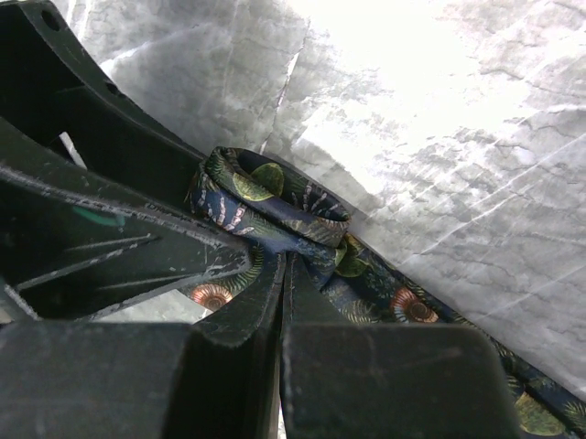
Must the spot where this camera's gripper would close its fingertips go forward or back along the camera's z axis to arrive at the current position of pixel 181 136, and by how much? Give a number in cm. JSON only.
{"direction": "forward", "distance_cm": 4.2}

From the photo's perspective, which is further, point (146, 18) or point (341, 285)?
point (146, 18)

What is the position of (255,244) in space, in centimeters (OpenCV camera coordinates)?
(-1.8, 1.1, 14.4)

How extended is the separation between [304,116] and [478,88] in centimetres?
6.8

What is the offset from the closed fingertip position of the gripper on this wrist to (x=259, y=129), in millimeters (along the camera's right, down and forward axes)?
(-13, -59, 18)

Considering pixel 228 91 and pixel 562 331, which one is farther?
pixel 228 91

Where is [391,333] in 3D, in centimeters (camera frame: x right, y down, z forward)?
(0.8, 1.1, 3.3)

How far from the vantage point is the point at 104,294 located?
0.141 m

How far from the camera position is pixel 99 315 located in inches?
5.36

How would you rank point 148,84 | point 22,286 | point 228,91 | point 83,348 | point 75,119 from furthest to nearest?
point 148,84 > point 228,91 > point 75,119 > point 22,286 > point 83,348

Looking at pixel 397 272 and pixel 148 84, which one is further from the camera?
pixel 148 84

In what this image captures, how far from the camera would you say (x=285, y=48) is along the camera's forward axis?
151mm

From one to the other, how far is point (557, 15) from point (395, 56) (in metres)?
0.049

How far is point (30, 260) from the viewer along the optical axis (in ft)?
0.409

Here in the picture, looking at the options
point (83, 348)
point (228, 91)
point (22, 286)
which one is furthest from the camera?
point (228, 91)

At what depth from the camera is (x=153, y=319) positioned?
24.7 centimetres

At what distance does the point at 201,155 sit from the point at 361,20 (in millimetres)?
85

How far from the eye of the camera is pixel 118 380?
1.20 inches

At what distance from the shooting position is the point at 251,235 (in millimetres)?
141

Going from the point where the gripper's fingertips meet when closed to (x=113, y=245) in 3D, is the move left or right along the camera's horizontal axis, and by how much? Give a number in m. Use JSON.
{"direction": "left", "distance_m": 0.063}

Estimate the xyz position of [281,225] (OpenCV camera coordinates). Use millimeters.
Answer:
(-7, 3, 138)

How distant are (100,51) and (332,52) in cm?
14.4

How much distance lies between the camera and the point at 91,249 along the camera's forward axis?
132 mm

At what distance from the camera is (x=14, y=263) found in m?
0.121

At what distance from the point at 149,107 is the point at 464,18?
15.8 centimetres

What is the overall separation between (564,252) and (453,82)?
0.231 ft

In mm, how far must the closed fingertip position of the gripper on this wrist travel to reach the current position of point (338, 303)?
31
